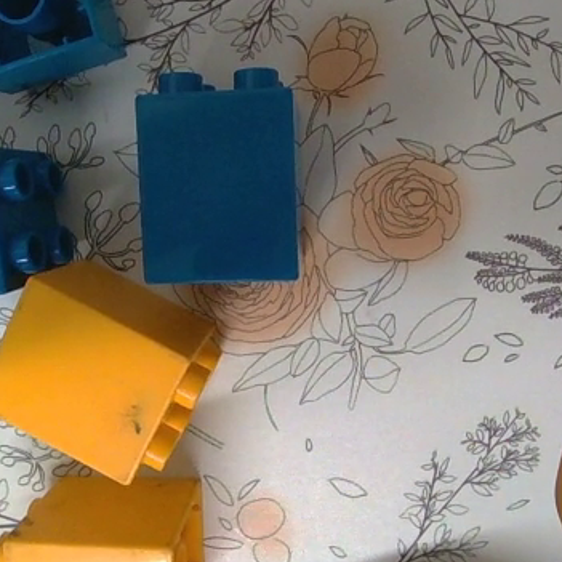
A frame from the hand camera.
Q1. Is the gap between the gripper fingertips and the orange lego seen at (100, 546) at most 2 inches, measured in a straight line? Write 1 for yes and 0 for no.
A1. 0

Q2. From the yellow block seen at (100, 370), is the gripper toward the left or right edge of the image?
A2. right

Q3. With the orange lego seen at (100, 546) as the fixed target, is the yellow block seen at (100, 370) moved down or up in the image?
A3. down

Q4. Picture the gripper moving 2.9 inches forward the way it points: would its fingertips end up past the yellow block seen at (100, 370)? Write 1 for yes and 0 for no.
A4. 1

